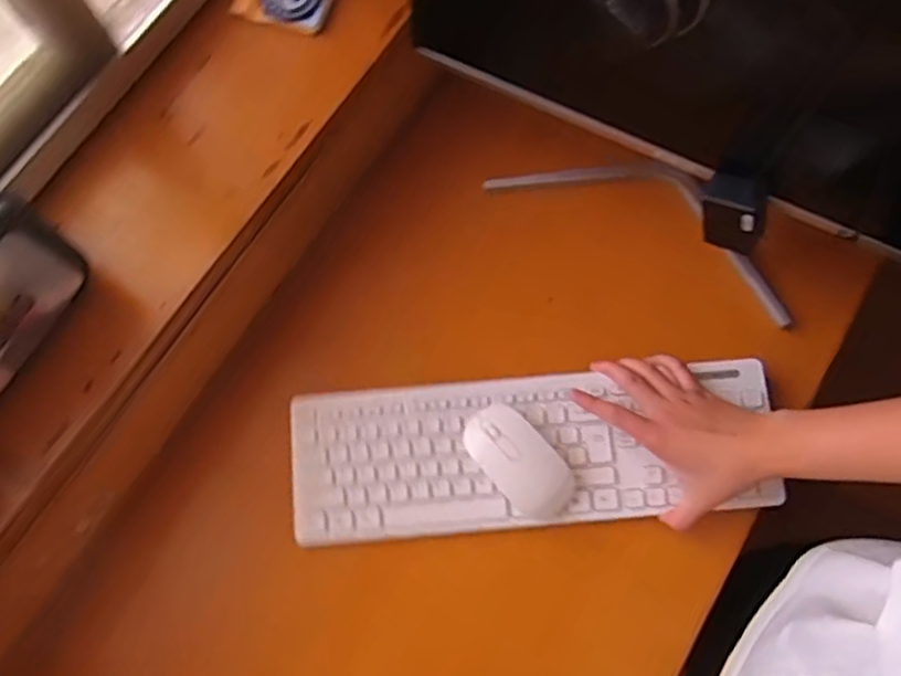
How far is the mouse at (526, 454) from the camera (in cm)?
61.8
